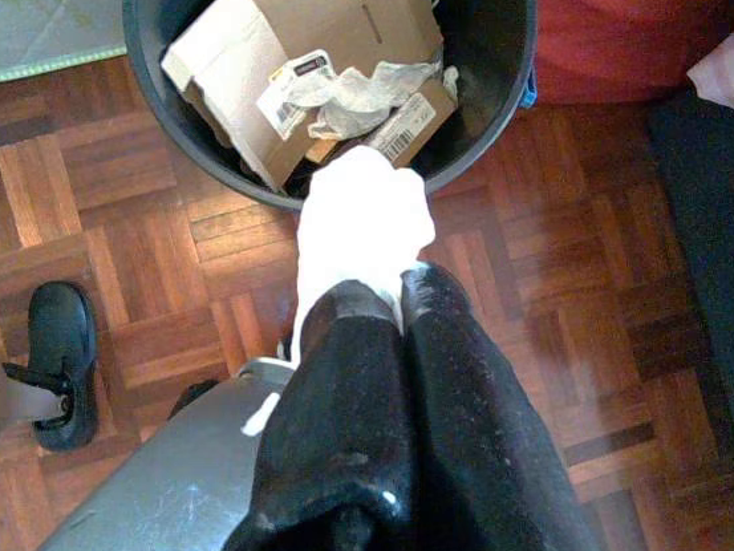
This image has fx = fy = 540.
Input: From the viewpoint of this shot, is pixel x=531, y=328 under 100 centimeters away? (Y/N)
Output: Y
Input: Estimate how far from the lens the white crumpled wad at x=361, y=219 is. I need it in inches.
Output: 4.2 inches or so.
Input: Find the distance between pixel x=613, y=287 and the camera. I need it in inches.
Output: 27.5 inches, roughly.
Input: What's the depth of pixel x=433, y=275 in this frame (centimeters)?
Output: About 9.2 centimeters.
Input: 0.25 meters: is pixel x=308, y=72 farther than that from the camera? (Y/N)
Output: Y
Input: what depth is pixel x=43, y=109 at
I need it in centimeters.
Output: I'd estimate 63.9 centimeters.
